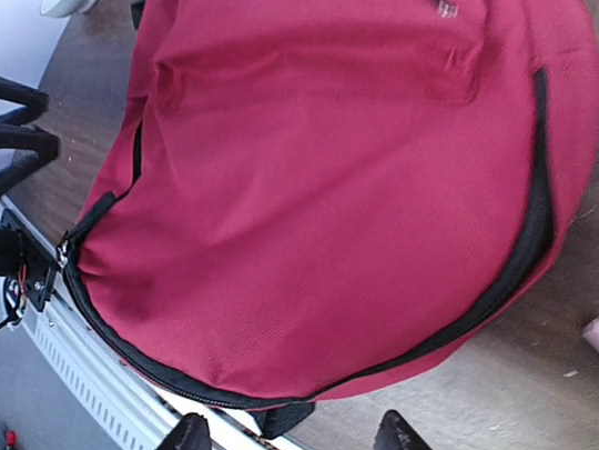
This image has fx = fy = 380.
- Can you see the bag? Return a boolean.
= True
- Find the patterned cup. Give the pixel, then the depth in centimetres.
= Can't see any patterned cup
